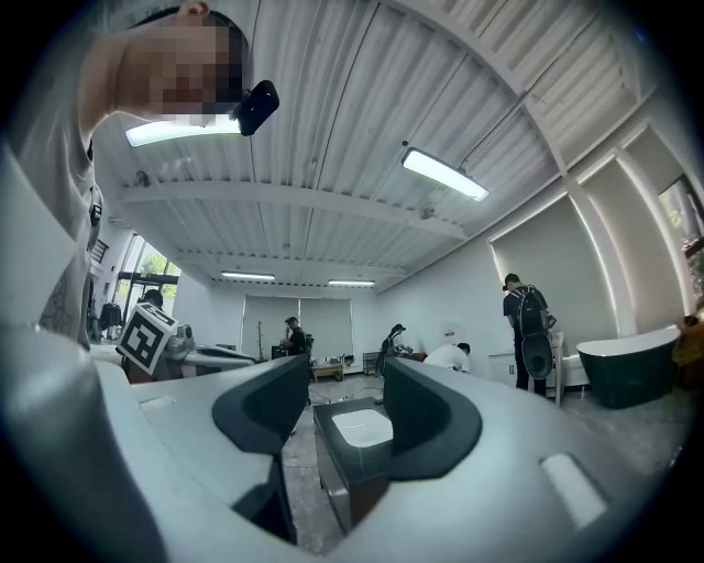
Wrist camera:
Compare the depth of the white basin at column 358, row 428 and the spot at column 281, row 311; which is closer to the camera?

The closer one is the white basin at column 358, row 428.

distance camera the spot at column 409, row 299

I'd say 421 centimeters.

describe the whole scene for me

it's a fisheye view of a big white room with a ribbed ceiling and long bright lights, seen from between two grey and black gripper jaws. a person with a blurred face leans in at the upper left, and a few others are standing or bending over around the room. there are pale blinds over the windows and a tub over on the right.

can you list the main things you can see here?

there are several people, gripper jaws, a bathtub, ceiling lights, window blinds, a dark cabinet with a white top piece and a block with a black and white marker pattern.

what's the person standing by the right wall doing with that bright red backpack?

the backpack is black, not red

